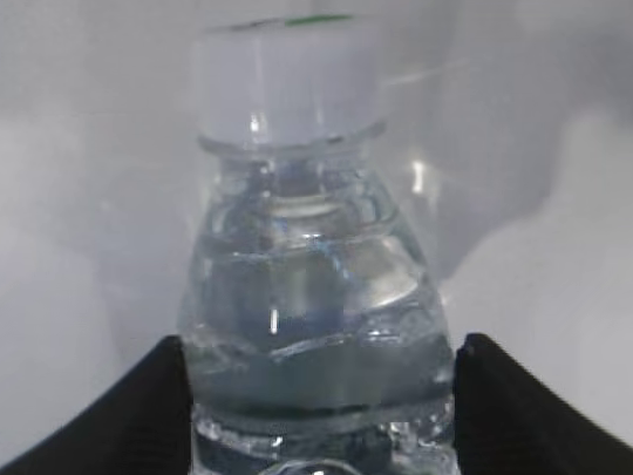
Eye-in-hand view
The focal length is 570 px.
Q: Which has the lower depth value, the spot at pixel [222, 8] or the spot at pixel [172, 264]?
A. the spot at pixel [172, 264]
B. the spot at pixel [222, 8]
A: B. the spot at pixel [222, 8]
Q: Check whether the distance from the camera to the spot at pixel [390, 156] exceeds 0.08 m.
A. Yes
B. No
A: A. Yes
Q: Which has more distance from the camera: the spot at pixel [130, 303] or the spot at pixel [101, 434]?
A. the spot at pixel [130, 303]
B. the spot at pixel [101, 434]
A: A. the spot at pixel [130, 303]
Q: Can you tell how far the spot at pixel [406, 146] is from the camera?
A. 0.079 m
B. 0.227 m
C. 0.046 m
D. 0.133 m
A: D. 0.133 m
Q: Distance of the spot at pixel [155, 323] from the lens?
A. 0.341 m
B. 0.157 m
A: B. 0.157 m
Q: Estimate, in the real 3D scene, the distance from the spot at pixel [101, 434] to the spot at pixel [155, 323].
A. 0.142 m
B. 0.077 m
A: B. 0.077 m
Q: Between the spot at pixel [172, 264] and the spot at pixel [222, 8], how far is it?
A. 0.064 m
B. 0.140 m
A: A. 0.064 m
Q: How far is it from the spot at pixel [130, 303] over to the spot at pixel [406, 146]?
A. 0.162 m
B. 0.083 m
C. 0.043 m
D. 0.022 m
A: B. 0.083 m
